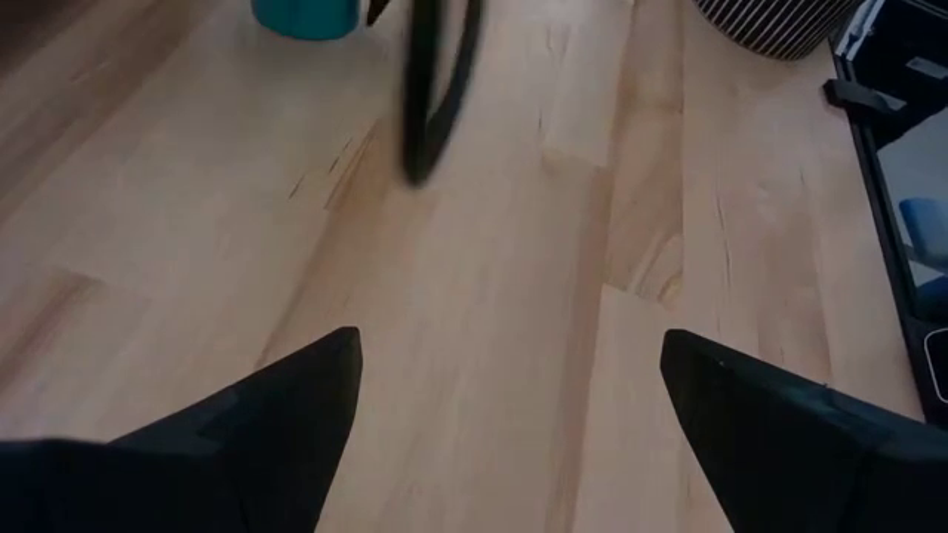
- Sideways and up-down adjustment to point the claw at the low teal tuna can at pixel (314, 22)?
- 4.2 inches to the left, 3.8 inches up
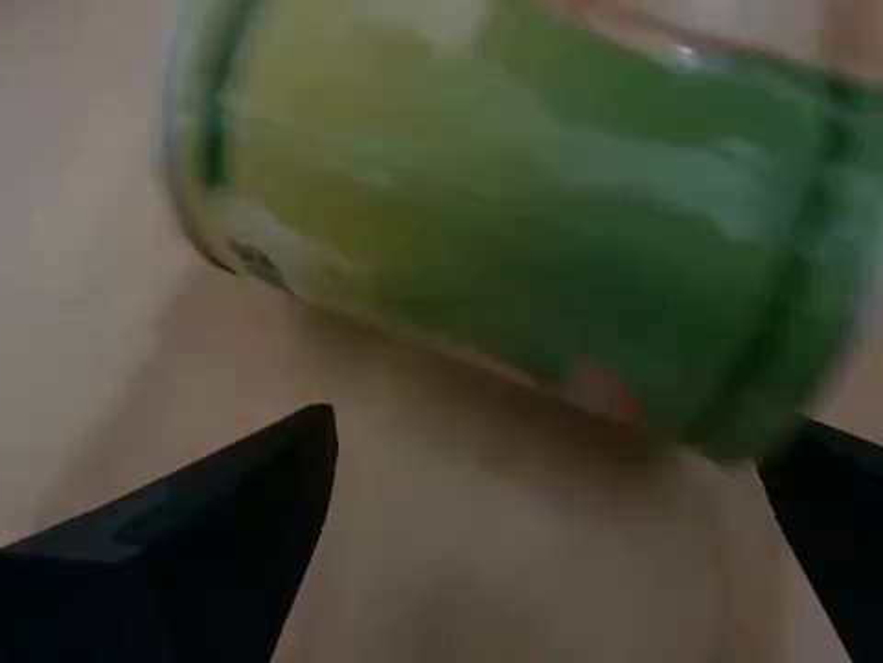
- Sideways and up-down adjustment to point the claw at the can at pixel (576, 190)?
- 0.0 inches to the right, 1.8 inches up
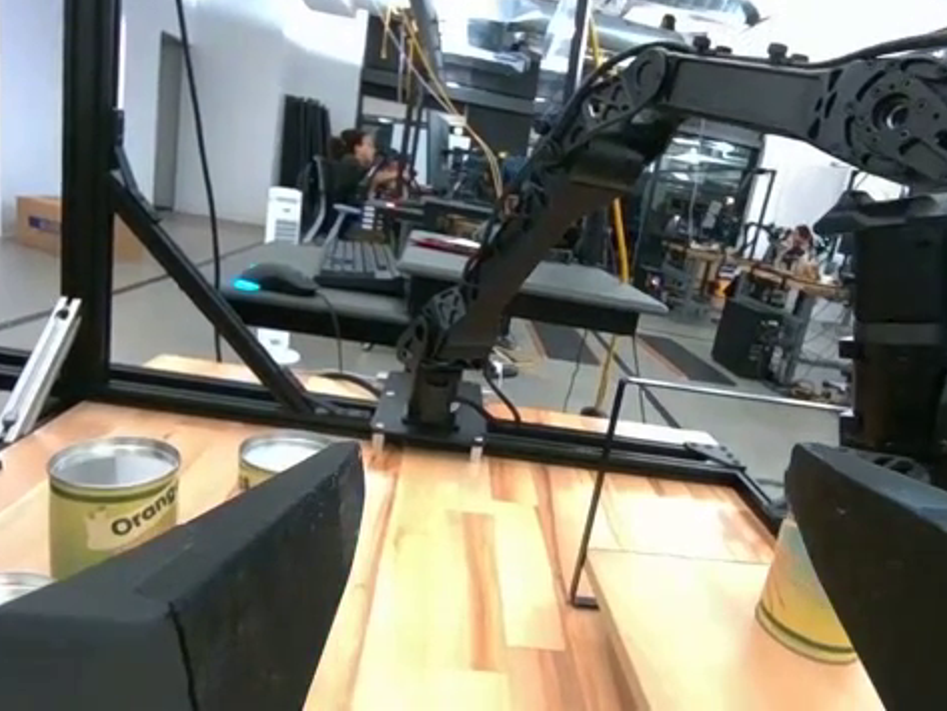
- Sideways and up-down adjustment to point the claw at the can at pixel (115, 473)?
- 9.6 inches to the left, 5.3 inches down
